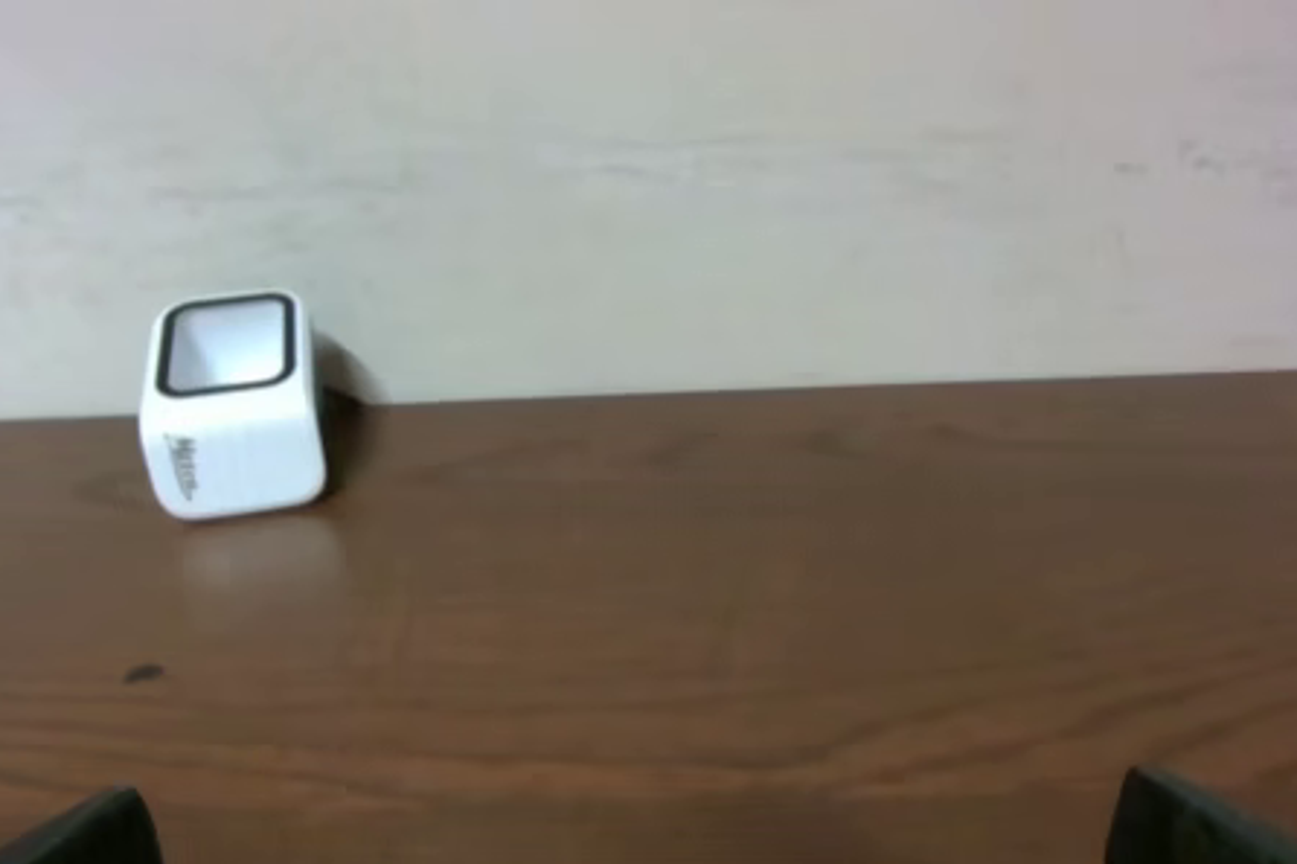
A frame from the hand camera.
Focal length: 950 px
The physical width of the small white box comes out to 3.4 inches.
The range from the camera to the small white box is 18.7 inches.
